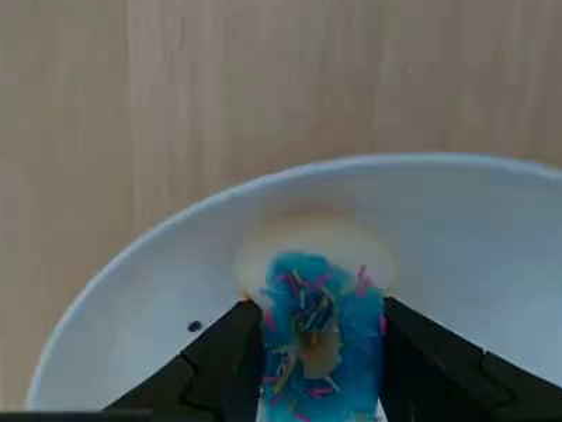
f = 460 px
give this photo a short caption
a gripper grabs a blue sprinkled donut above a white plate.
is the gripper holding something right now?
yes, it has something with sprinkles between its black fingers.
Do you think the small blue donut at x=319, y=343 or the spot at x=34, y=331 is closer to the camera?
the small blue donut at x=319, y=343
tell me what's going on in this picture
a black gripper is holding a blue donut with colorful sprinkles over a white plate on a wooden surface.
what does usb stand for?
universal serial bus
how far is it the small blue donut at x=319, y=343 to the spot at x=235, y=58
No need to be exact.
6 cm
